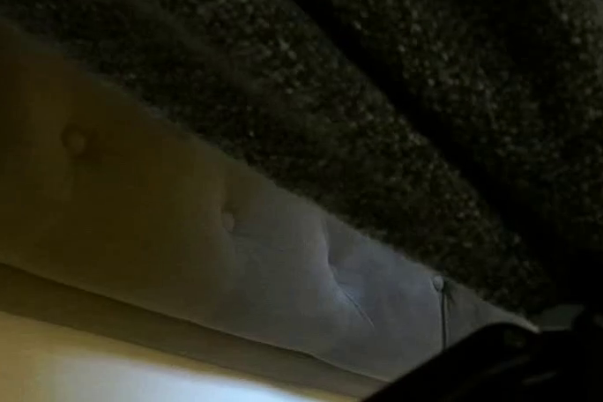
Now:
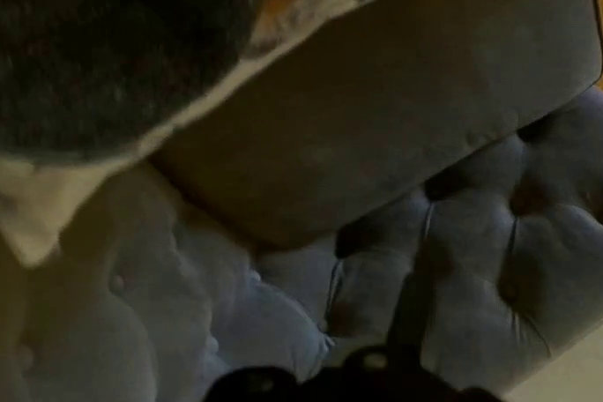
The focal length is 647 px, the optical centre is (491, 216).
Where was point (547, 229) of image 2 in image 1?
out of view
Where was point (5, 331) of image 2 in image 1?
[212, 200]
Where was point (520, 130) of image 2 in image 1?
out of view
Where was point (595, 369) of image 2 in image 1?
out of view
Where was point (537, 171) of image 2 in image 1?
out of view
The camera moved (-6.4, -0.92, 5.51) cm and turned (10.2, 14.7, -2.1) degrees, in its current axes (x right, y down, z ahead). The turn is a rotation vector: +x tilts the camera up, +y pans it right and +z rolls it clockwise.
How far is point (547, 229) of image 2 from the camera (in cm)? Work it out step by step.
In image 1: out of view, so can't triangulate
Estimated depth ~ 87.2 cm
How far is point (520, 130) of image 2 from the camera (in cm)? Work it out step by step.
In image 1: out of view, so can't triangulate
Estimated depth ~ 96.0 cm
